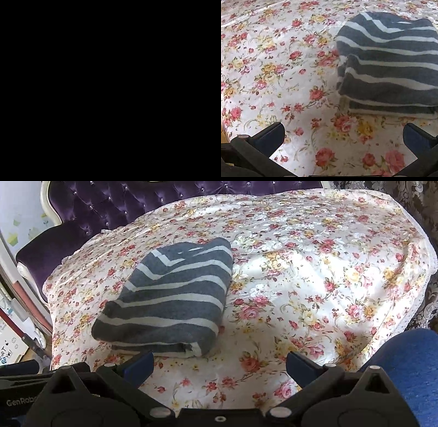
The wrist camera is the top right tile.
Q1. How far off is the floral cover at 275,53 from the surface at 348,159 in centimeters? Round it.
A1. I'd say 27 cm.

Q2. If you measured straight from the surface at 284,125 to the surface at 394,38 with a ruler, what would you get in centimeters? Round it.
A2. It's about 23 cm.

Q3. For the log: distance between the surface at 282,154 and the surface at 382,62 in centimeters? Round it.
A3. The distance is about 19 cm.

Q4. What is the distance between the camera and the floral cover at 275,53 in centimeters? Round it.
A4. Roughly 38 cm.

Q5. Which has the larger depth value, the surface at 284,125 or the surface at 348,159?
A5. The surface at 284,125 is the more distant one.

